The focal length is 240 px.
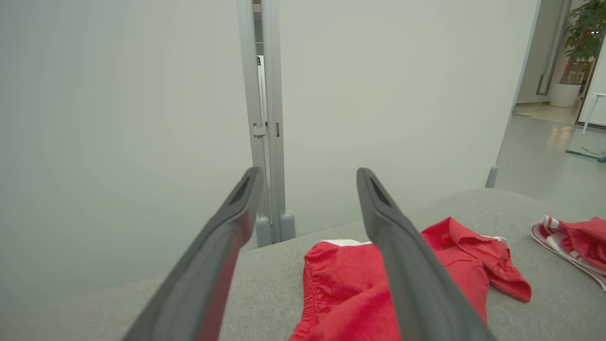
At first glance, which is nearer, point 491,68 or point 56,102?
point 56,102

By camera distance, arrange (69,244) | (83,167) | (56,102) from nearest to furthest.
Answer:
(56,102) < (83,167) < (69,244)

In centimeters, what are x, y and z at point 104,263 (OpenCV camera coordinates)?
(-47.3, 22.2, 54.5)

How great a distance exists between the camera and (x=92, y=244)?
1.709 feet

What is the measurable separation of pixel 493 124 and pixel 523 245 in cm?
73.4

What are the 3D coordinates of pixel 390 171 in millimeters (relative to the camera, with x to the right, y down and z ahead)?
(291, 3, 775)

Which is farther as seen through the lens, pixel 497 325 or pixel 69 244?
pixel 69 244

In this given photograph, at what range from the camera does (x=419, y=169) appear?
2.693 feet

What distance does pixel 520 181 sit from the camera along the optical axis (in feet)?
4.843

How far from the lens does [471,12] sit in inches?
26.38

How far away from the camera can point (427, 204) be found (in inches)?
19.14

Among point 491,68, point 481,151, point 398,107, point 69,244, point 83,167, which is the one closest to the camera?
point 83,167

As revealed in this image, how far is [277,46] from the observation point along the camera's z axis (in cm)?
51.3

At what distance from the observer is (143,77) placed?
44.7cm

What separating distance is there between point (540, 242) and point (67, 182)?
0.865 metres

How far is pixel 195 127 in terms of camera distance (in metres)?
0.515

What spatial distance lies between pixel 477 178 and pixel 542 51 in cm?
399.2

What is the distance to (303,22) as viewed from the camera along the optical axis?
51.3 cm

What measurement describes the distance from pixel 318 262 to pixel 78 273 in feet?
2.004

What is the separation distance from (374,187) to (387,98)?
650 millimetres

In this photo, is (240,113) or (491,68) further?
(491,68)

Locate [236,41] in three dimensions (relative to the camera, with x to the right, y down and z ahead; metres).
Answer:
(-0.140, -0.275, 0.485)

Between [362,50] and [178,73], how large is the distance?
0.438 meters
